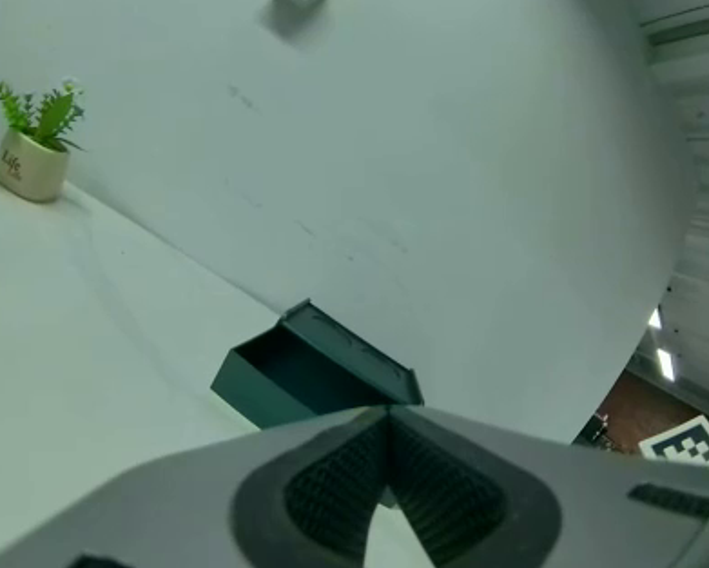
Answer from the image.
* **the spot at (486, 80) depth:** 20.8 inches
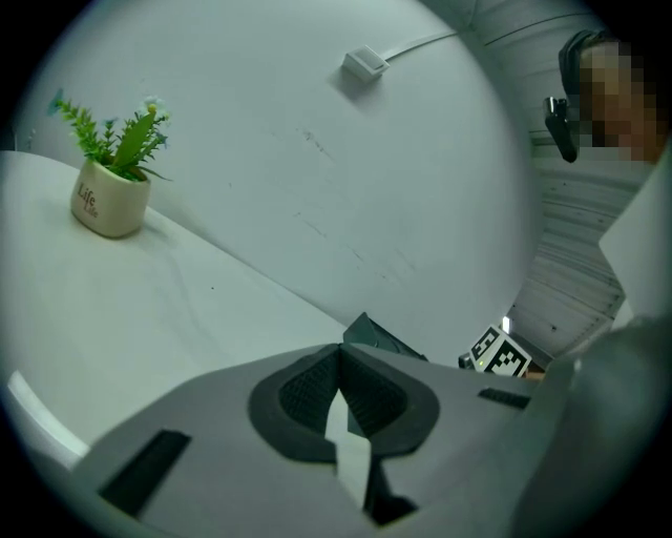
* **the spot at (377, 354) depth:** 3.6 inches
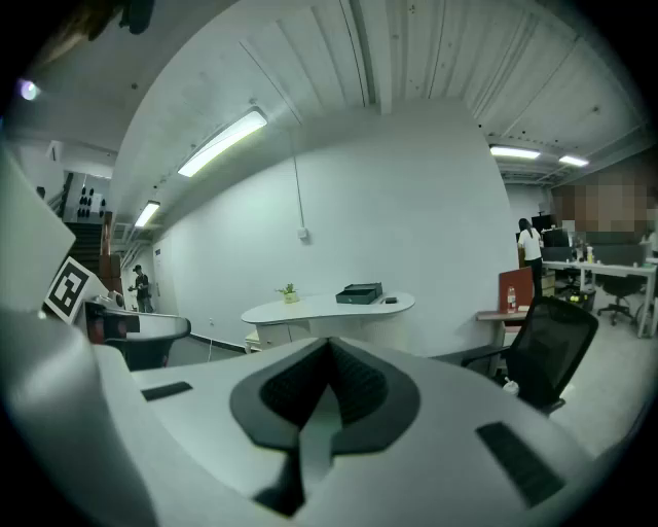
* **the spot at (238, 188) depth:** 66.0 inches
